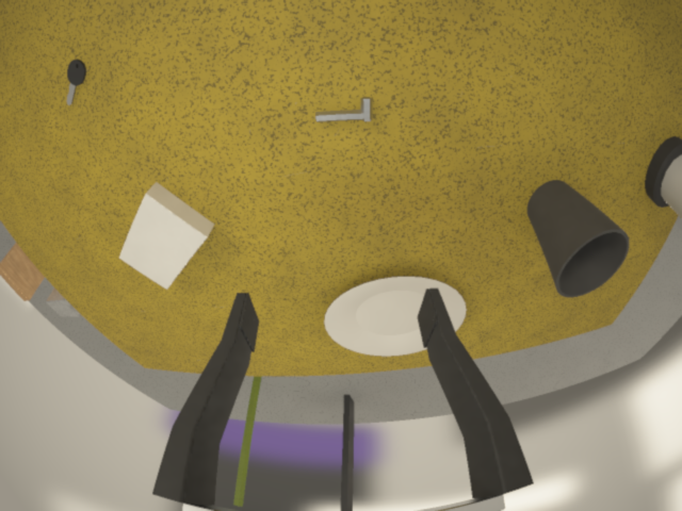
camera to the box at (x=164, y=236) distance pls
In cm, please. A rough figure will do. 26 cm
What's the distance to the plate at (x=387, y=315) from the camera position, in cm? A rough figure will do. 37 cm
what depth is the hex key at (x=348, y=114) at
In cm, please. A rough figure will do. 19 cm
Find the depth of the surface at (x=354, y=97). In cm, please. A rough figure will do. 19 cm
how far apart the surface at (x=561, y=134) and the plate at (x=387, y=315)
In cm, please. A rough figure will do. 28 cm
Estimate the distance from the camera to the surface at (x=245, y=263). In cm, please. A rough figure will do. 31 cm
